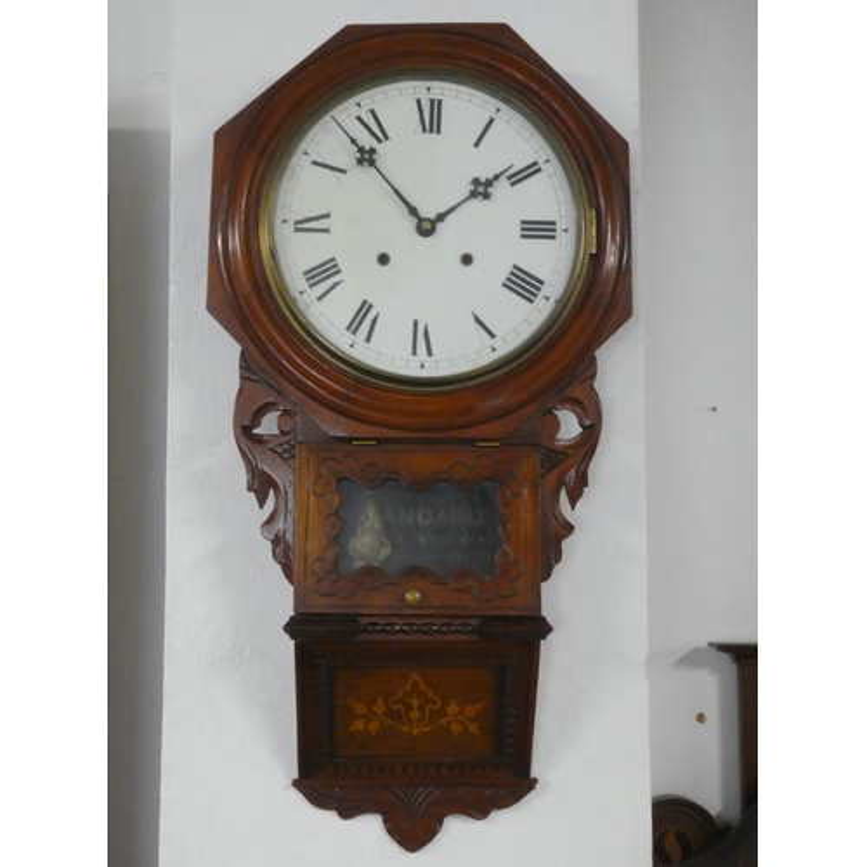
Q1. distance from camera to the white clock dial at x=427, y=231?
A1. Somewhere near 151.5 centimeters.

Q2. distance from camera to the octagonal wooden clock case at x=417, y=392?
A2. Somewhere near 149.9 centimeters.

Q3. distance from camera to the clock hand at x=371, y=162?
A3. Somewhere near 151.7 centimeters.

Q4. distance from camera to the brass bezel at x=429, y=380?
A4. Somewhere near 150.1 centimeters.

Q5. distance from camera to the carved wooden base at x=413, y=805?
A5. Somewhere near 154.3 centimeters.

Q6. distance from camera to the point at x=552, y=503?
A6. Somewhere near 153.4 centimeters.

